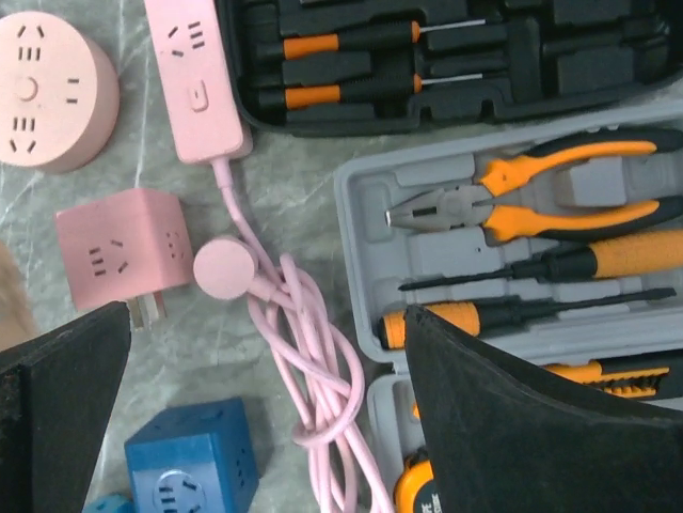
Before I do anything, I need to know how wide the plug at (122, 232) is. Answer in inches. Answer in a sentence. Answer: The breadth of the plug at (122, 232) is about 3.0 inches.
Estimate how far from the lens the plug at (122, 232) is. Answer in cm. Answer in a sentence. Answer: The distance between the lens and the plug at (122, 232) is 25.8 centimetres.
